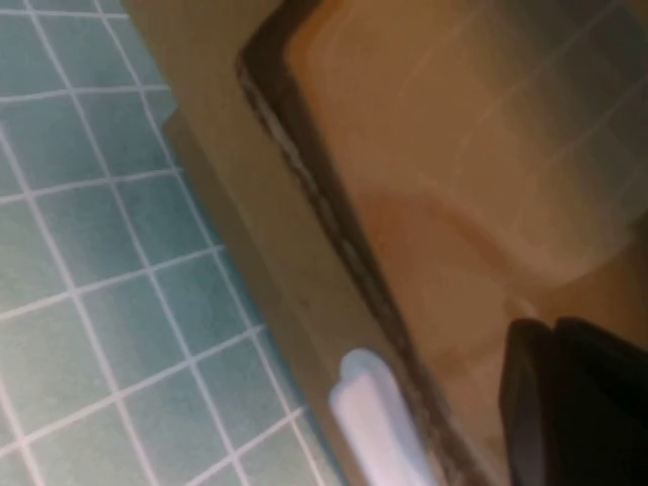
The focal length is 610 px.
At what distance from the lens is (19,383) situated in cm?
24.3

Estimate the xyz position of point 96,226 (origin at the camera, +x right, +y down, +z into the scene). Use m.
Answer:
(-0.106, -0.011, 0.299)

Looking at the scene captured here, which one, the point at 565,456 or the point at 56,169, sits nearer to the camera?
the point at 565,456

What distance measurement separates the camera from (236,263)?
33.8 cm

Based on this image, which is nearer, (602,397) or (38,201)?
(602,397)

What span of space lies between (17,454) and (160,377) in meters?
0.068

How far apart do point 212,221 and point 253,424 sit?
0.114 m

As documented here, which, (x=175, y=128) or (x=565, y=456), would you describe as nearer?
(x=565, y=456)

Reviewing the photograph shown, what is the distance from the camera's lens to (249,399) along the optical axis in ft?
1.020

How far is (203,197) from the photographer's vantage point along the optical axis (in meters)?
0.343

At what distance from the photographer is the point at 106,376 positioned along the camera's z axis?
26.8 centimetres

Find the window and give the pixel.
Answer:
(456, 152)

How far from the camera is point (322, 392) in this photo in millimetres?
318

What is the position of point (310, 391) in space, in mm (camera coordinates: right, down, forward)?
(-3, 75, 325)

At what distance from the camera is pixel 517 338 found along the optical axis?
107 mm

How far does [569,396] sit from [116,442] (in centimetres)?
22.0

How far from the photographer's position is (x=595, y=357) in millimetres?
97

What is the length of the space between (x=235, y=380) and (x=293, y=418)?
0.129ft
